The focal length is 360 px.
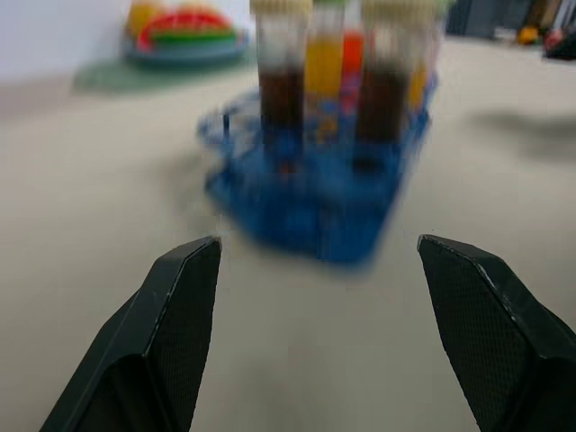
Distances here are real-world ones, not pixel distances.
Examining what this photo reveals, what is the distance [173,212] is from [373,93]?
0.141 metres

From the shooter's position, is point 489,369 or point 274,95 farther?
point 274,95

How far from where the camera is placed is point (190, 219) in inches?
8.68

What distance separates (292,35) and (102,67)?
1.599 feet

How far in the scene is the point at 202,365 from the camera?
8.3 cm

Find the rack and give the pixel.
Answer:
[315,207]

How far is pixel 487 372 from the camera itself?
0.069m

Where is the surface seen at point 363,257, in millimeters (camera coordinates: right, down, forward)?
(39, 21, 185)

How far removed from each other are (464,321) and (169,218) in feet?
0.607

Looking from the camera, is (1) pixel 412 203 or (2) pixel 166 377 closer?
(2) pixel 166 377

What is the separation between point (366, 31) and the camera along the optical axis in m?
0.180

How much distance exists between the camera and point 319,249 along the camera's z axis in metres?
0.187

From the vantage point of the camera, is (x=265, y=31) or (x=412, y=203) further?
(x=412, y=203)

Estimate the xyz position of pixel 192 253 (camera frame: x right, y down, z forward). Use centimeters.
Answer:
(-2.2, 0.8, 8.2)

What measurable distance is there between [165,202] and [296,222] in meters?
0.098

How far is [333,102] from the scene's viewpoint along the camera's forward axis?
0.271 meters

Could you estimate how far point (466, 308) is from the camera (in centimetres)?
7.7

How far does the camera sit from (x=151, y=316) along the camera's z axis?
63mm
